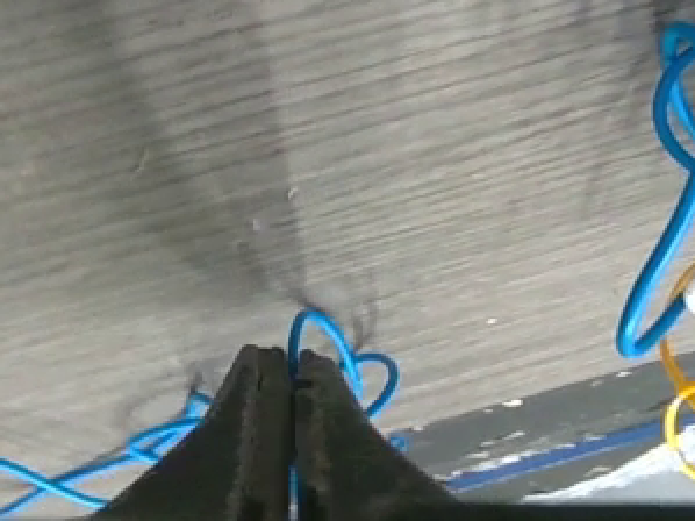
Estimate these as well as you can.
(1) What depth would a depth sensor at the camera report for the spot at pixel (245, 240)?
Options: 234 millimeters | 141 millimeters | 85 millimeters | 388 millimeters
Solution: 141 millimeters
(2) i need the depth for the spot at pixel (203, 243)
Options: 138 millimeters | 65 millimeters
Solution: 138 millimeters
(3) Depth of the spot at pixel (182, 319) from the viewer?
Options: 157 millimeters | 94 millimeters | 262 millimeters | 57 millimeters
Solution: 157 millimeters
